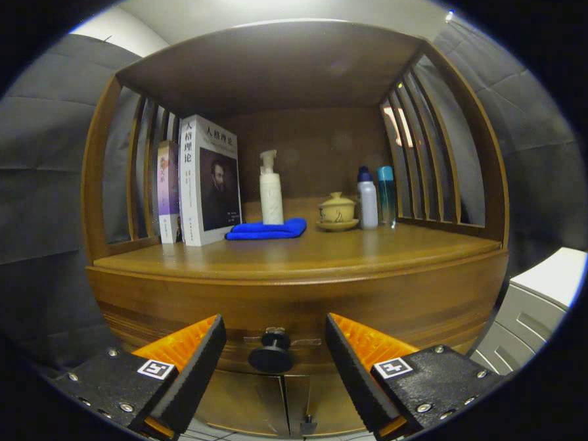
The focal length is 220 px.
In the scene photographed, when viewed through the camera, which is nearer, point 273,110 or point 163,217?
point 163,217

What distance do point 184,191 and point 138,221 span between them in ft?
0.382

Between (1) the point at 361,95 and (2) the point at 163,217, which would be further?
(1) the point at 361,95

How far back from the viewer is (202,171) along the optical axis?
0.345 metres

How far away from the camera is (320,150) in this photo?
0.533m

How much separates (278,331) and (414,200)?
0.399m

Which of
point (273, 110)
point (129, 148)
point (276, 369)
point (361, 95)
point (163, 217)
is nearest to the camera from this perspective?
point (276, 369)

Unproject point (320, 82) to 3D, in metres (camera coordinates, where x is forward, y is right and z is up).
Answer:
(0.387, 0.068, 0.355)

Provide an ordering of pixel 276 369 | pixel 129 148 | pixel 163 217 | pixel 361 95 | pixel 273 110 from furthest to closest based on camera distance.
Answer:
pixel 273 110 → pixel 361 95 → pixel 163 217 → pixel 129 148 → pixel 276 369

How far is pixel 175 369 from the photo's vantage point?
61 mm

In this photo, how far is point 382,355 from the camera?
0.081 meters

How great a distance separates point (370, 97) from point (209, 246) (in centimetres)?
55.3

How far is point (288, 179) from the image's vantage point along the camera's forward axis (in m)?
0.542

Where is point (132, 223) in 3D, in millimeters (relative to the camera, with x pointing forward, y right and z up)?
(302, -283, -3)

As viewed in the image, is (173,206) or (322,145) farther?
(322,145)

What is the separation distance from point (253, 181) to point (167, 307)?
1.391ft

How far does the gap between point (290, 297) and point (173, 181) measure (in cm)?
35.9

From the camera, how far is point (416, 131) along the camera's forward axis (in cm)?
34.5

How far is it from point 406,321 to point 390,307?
32mm

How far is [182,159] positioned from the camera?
0.331 m

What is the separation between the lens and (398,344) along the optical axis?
88 mm

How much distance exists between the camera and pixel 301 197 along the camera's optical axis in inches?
21.40

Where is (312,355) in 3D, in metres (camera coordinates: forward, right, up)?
(0.176, 0.022, -0.154)
